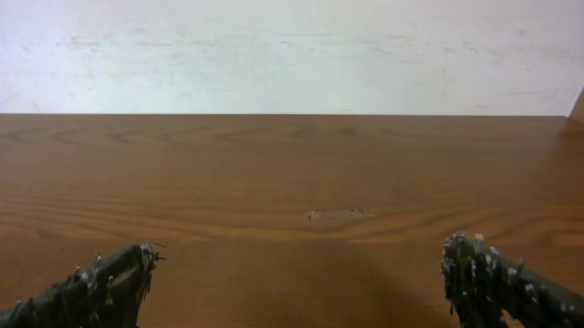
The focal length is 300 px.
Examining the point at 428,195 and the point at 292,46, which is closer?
the point at 428,195

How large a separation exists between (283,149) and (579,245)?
1.254 feet

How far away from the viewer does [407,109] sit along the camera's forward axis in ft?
1.990

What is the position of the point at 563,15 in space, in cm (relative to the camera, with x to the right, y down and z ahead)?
(48.0, -25.7, 51.5)

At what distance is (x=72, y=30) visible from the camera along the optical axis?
542 mm

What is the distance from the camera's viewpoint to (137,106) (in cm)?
61.4

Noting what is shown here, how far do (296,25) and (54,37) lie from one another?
1.487ft

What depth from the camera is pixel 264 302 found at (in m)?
0.261

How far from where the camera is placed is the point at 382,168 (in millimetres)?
444

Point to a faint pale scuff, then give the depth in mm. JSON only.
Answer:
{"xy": [338, 214], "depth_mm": 358}

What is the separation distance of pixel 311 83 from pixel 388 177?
0.844 feet

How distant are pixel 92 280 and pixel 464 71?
25.98 inches

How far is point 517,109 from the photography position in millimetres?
601

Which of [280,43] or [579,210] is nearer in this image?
[579,210]

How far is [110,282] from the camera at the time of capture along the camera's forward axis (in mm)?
77

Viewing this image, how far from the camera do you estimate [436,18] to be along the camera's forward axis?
52.0 cm

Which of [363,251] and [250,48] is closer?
[363,251]

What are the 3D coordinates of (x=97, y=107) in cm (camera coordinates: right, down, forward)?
(-40.3, -11.6, 61.7)
